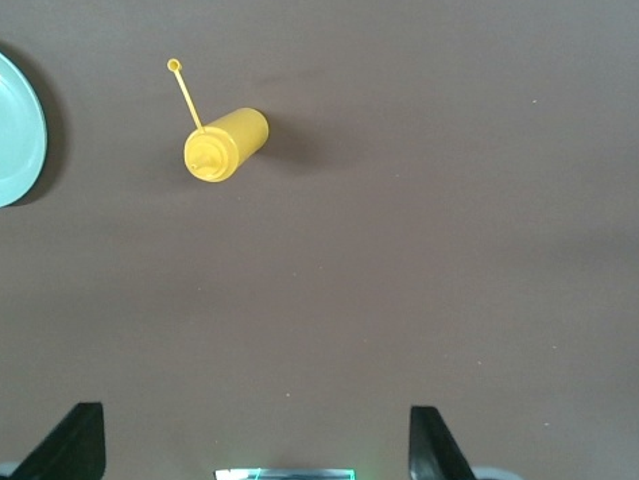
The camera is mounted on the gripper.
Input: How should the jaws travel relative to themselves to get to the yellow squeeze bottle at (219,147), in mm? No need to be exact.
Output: left by 49 millimeters, up by 94 millimeters and forward by 276 millimeters
